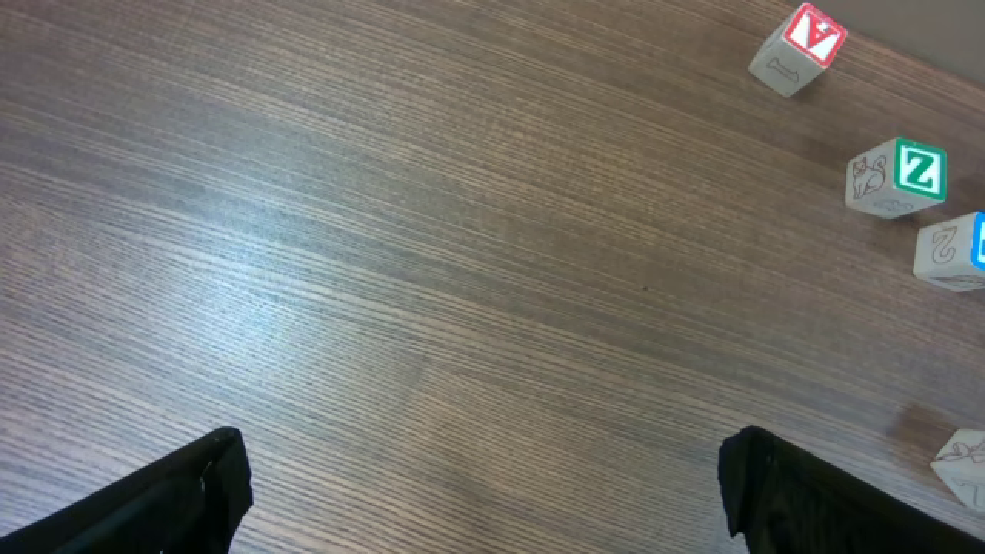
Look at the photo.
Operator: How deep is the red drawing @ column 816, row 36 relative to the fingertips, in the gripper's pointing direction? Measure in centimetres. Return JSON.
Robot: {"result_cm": 22.5}
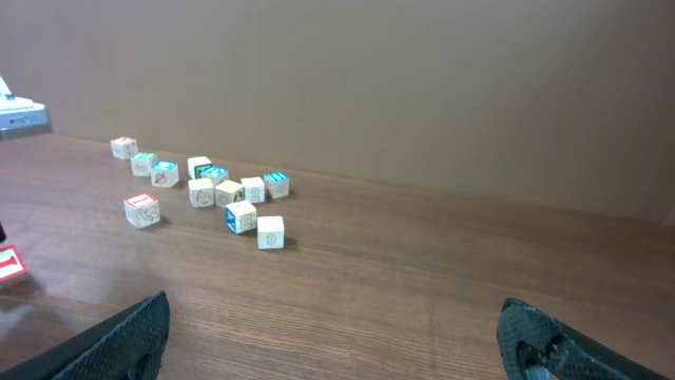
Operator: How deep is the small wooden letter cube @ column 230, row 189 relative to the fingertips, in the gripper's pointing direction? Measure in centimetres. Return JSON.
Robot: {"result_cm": 36.6}
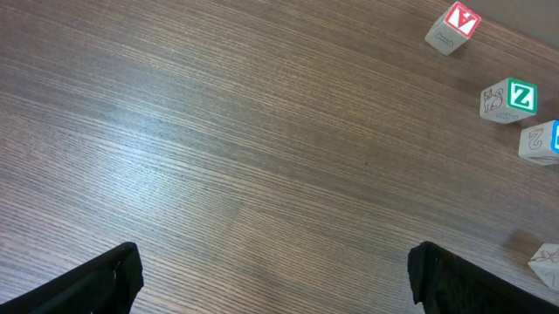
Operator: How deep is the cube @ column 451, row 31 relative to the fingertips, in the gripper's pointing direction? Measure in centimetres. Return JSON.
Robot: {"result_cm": 22.3}
